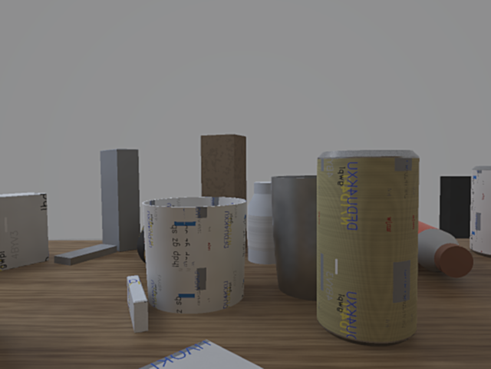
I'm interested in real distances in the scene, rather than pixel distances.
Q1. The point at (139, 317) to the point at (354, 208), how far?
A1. 160mm.

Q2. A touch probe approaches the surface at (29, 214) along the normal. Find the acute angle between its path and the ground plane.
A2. 0 degrees.

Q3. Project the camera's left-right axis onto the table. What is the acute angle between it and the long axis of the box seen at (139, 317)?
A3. 68 degrees.

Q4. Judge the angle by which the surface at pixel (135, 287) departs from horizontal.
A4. 1 degree.

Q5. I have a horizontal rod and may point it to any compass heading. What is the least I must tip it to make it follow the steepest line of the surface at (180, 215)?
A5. 88 degrees.

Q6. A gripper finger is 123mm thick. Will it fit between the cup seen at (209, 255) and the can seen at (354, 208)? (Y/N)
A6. N.

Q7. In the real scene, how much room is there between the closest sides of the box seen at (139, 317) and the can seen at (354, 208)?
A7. 117mm.

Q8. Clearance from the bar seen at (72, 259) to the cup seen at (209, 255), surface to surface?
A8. 145mm.

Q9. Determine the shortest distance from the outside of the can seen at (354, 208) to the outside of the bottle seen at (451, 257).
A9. 99mm.

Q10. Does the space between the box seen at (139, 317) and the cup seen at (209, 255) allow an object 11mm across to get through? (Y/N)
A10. N.

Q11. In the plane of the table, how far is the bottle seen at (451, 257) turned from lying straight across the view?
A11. 84 degrees.

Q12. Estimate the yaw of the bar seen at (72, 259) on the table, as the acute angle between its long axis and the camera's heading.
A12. 25 degrees.

